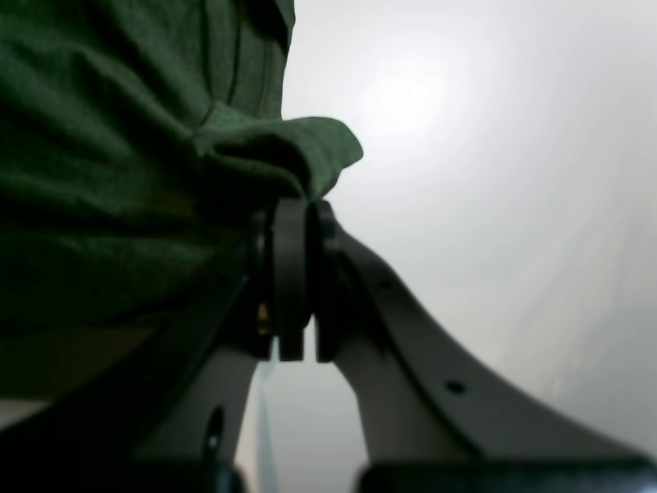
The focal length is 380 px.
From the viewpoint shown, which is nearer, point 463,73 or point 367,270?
point 367,270

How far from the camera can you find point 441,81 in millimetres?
259

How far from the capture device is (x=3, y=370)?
163mm

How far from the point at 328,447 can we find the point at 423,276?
0.121m

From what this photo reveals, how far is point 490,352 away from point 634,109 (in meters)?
0.230

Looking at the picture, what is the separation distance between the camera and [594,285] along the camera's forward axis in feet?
0.958

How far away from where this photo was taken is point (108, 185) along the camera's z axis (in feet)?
0.537

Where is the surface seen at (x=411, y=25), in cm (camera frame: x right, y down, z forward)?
(5.5, -14.8, 25.5)

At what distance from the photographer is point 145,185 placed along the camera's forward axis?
6.57 inches

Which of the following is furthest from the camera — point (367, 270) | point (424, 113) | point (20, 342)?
point (424, 113)

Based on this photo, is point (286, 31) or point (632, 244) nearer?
point (286, 31)

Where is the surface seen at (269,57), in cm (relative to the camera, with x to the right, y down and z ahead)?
(-3.2, -10.0, 19.6)

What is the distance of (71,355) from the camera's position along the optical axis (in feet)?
0.551

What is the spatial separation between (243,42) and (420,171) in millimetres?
133

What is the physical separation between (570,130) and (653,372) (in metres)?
0.200

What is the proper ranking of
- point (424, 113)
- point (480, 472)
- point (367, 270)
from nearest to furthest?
point (480, 472) → point (367, 270) → point (424, 113)

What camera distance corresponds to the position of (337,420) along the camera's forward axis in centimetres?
22.7

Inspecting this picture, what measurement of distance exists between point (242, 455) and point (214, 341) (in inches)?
6.97

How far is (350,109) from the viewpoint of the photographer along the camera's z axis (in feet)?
0.782

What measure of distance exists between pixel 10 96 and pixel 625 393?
0.431 metres

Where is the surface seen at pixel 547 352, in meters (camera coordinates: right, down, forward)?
(0.155, 0.075, 0.277)

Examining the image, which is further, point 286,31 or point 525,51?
point 525,51

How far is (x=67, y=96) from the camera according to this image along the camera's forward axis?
0.162 metres
